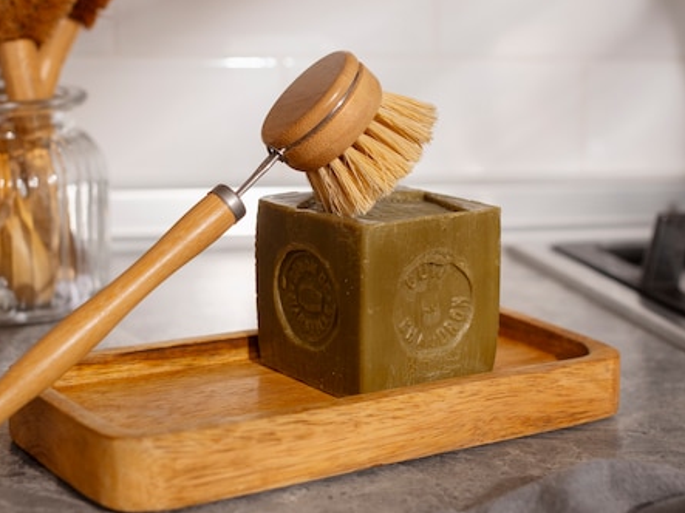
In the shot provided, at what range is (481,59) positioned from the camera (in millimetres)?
1162

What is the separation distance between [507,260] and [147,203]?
0.33m

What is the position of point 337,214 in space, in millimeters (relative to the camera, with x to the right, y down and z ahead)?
(-2, -21, 620)

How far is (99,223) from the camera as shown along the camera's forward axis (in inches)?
35.6

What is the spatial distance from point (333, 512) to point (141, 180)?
60 cm

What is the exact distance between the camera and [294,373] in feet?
2.17

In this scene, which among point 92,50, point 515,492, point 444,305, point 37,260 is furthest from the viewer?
point 92,50

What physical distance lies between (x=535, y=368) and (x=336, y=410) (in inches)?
5.1

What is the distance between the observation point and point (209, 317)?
0.89 metres

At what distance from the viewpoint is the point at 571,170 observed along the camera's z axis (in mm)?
1218

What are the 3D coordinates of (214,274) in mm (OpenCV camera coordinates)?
(-107, 15, 1023)

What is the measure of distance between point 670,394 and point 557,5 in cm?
54

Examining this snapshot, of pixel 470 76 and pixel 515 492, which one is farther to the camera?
pixel 470 76

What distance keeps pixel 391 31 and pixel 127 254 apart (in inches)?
12.5

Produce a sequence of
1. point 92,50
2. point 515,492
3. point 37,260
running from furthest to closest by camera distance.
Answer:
point 92,50
point 37,260
point 515,492

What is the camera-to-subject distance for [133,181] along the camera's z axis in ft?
3.59

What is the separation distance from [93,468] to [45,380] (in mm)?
45

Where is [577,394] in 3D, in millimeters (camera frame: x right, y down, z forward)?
(128, 75, 670)

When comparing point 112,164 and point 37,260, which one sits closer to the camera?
point 37,260

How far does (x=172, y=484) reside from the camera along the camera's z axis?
546 mm

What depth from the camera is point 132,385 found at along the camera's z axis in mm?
655

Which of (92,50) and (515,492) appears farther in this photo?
(92,50)

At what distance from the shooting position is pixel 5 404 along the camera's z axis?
54 cm
